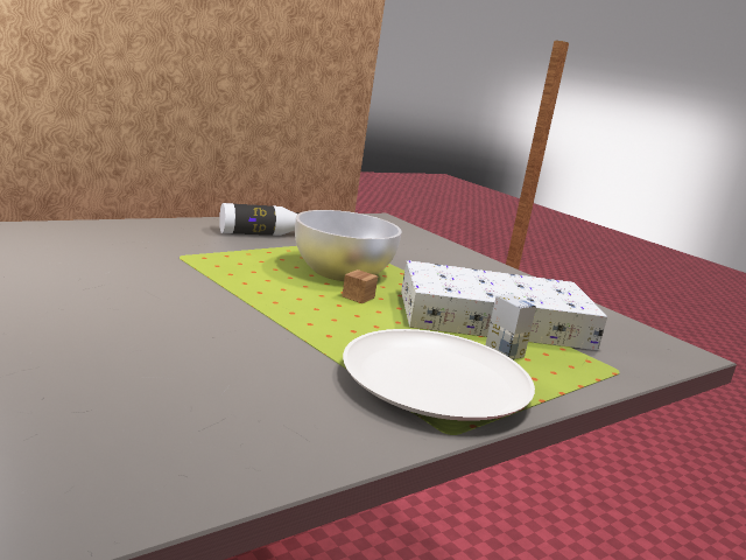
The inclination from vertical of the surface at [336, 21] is 0 deg.
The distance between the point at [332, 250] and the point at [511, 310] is 25 centimetres.
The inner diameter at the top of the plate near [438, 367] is 18 centimetres.
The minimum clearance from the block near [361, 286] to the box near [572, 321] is 4 centimetres.
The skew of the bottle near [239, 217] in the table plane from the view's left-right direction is 22 deg.
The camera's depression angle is 18 deg.
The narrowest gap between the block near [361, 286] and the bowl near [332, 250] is 1 centimetre.
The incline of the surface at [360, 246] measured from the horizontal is 87 deg.
